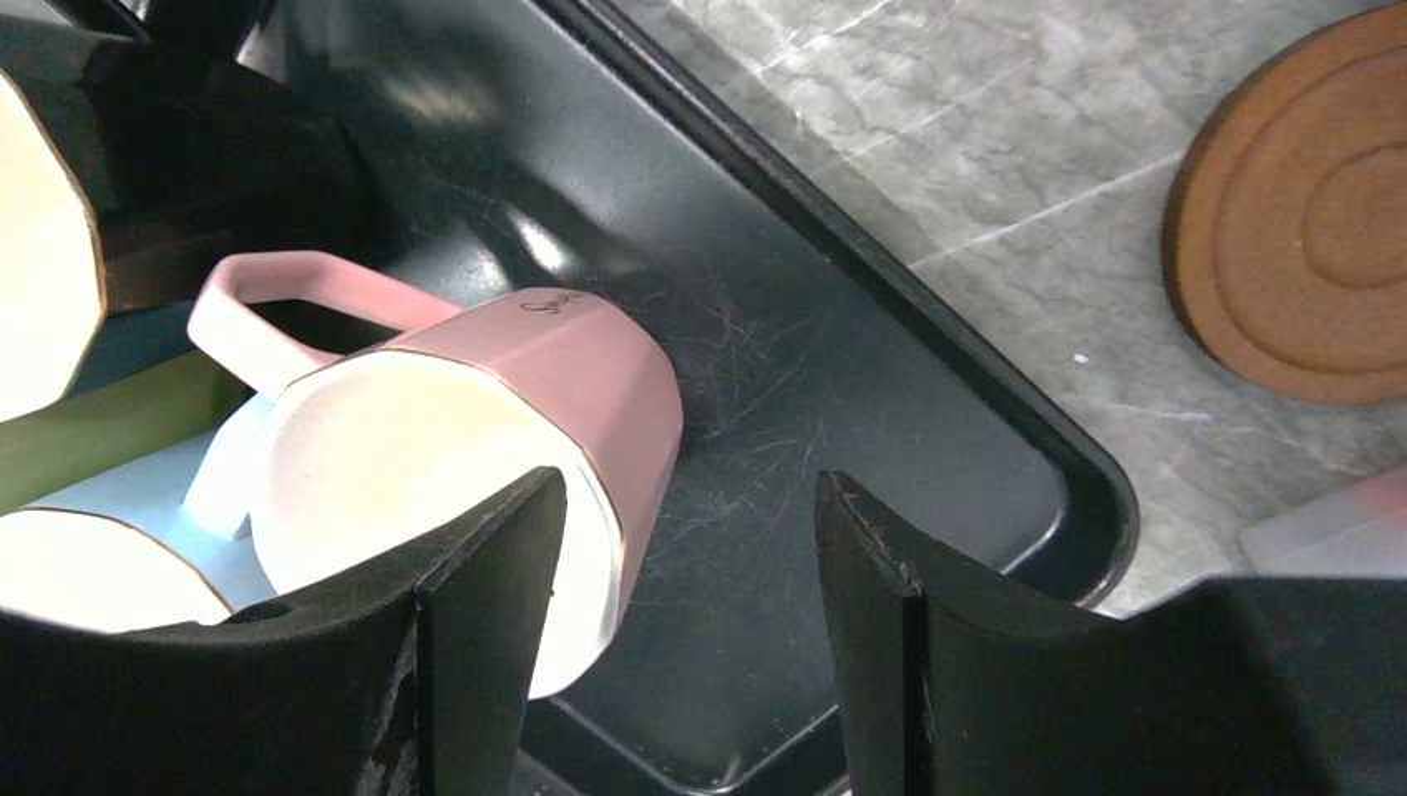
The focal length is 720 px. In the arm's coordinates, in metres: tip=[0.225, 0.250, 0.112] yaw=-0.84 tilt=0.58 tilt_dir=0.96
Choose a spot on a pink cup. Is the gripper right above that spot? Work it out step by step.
Pink cup: at (520, 382)
Going straight down, the gripper lands at: (746, 359)
Error right in the picture ≈ -0.032 m
Error up in the picture ≈ 0.023 m, ignoring height (the point only appears below the landing spot because of the viewpoint)
Picture right, in the arm's axes = (cos(yaw), sin(yaw)) = (cos(-0.84), sin(-0.84)) = (0.667, -0.745)
Picture up, in the arm's axes = (-sin(yaw), cos(yaw)) = (0.745, 0.667)
Move = error right × picture right + error up × picture up = -0.032 × (0.667, -0.745) + 0.023 × (0.745, 0.667) = (-0.004, 0.039) m
Target = tip + move = (0.225, 0.250) + (-0.004, 0.039) = (0.221, 0.289) m
Distance to move = √((-0.004)² + 0.039²) = 0.039 m
Lined up (within 0.02 m)? 0.039 ≥ 0.02, so no
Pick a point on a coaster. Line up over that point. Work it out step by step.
Coaster: at (1286, 206)
Going straight down, the gripper lands at: (746, 359)
Error right in the picture ≈ 0.154 m
Error up in the picture ≈ 0.052 m
Picture right, in the arm's axes = (cos(yaw), sin(yaw)) = (cos(-0.84), sin(-0.84)) = (0.667, -0.745)
Picture up, in the arm's axes = (-sin(yaw), cos(yaw)) = (0.745, 0.667)
Move = error right × picture right + error up × picture up = 0.154 × (0.667, -0.745) + 0.052 × (0.745, 0.667) = (0.141, -0.080) m
Target = tip + move = (0.225, 0.250) + (0.141, -0.080) = (0.366, 0.170) m
Distance to move = √(0.141² + (-0.080)²) = 0.162 m
Already lined up (within 0.02 m)? 0.162 ≥ 0.02, so no
